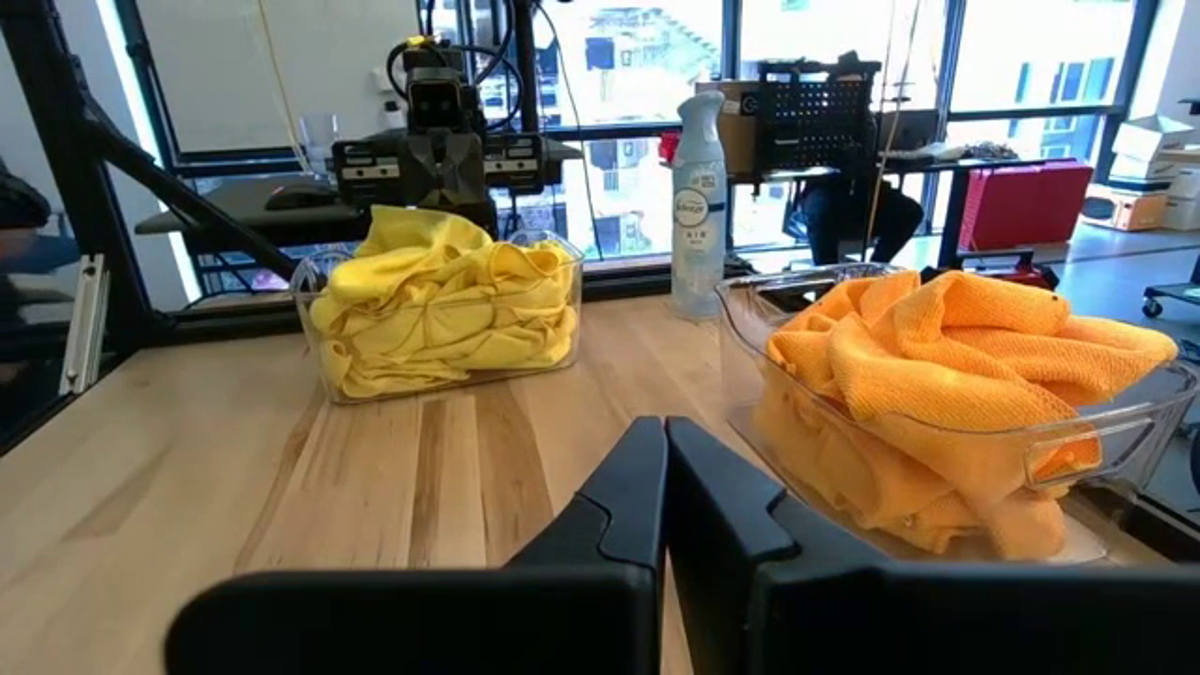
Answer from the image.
Width-wise, the yellow cloth near <447, 300> comes in at 14.8 cm.
As the crow flies, the yellow cloth near <447, 300> to the orange microfiber towel near <951, 359> is 36.9 cm.
The scene depth at the orange microfiber towel near <951, 359> is 32.2 cm.
The longest side of the yellow cloth near <447, 300> is approximately 21.4 cm.
